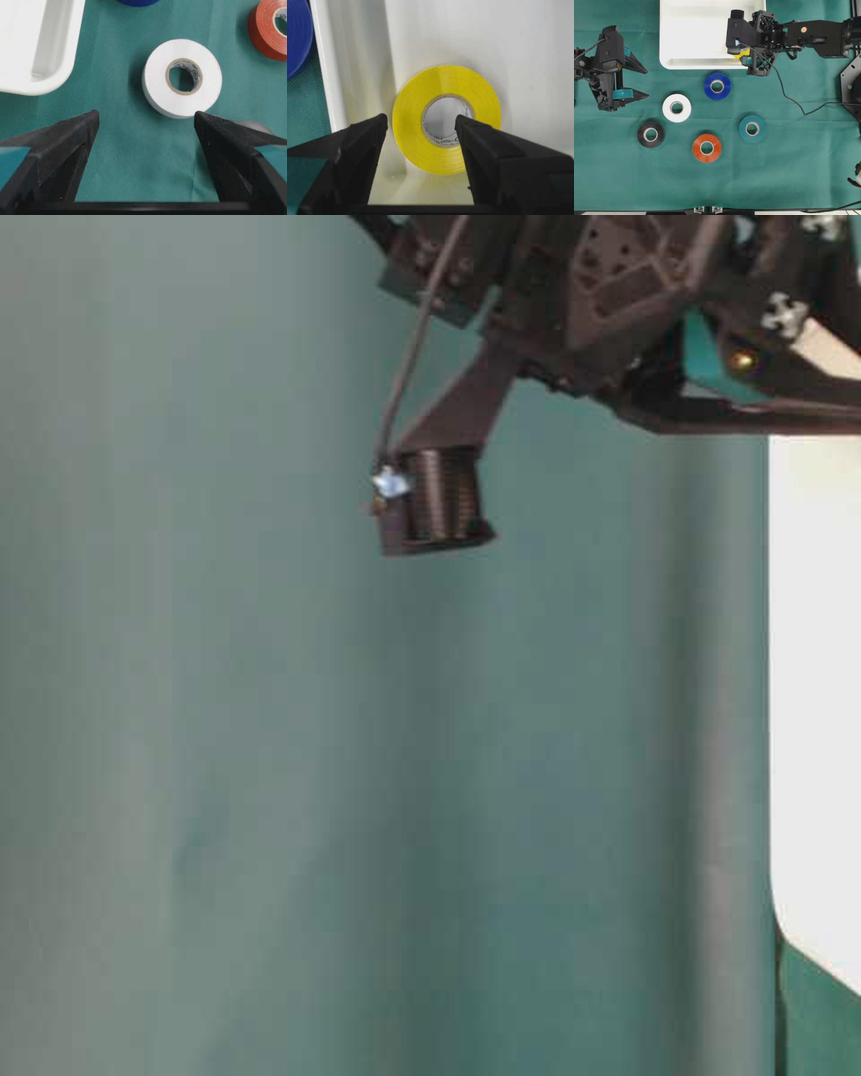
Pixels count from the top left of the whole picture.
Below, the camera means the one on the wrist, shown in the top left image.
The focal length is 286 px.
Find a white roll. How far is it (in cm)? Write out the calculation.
Position in the image: (157, 89)
Edge pixels: (144, 94), (217, 62)
Size in pixels = √((217 − 144)² + (94 − 62)²) = 80 px
True size ≈ 7.7 cm
Depth = focal length × true size / size in pixels = 286 × 7.7 / 80 = 27.5 cm
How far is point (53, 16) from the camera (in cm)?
27.5
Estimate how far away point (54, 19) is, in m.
0.274
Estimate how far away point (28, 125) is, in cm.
25.3
